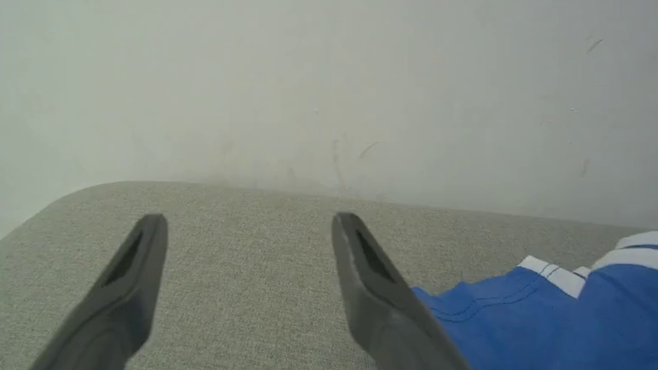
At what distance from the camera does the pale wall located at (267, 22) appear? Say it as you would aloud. forty-three centimetres
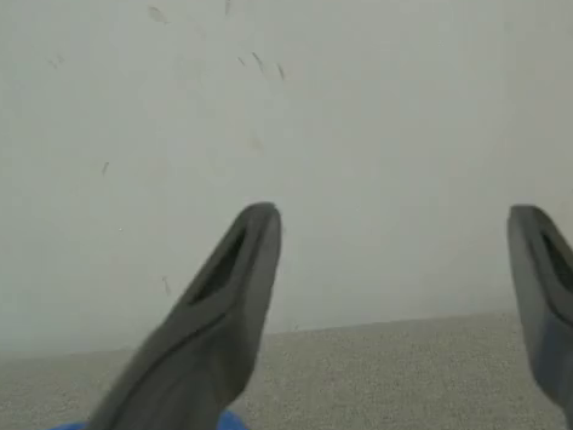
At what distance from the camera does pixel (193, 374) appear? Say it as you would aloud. eight centimetres
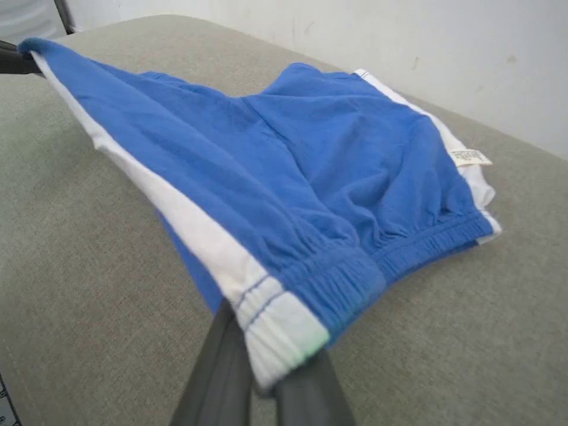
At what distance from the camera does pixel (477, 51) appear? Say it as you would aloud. forty-two centimetres
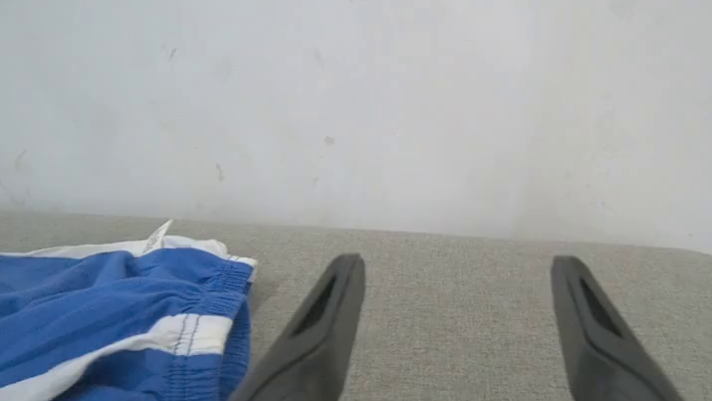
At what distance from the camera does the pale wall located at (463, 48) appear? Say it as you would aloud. forty-eight centimetres
